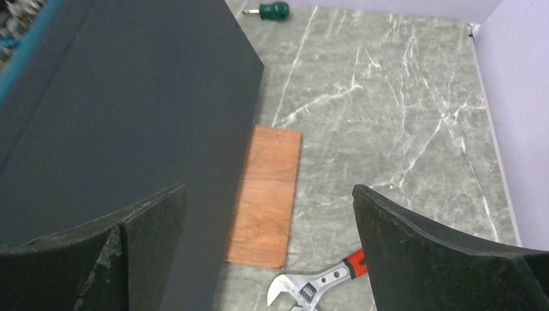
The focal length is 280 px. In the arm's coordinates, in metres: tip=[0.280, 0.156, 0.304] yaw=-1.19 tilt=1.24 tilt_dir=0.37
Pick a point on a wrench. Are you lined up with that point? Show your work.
Wrench: at (305, 286)
Where the gripper would land if it went straight down: (272, 237)
Error right in the image ≈ 0.048 m
Error up in the image ≈ -0.066 m
Image right, in the arm's axes = (cos(yaw), sin(yaw)) = (cos(-1.19), sin(-1.19)) = (0.372, -0.928)
Image up, in the arm's axes = (-sin(yaw), cos(yaw)) = (0.928, 0.372)
Move = error right · image right + error up · image up = 0.048 · (0.372, -0.928) + (-0.066) · (0.928, 0.372) = (-0.043, -0.069) m
New position = tip + move = (0.280, 0.156) + (-0.043, -0.069) = (0.237, 0.087) m
Distance to move = √((-0.043)² + (-0.069)²) = 0.081 m
Lined up (within 0.02 m)? 0.081 ≥ 0.02, so no
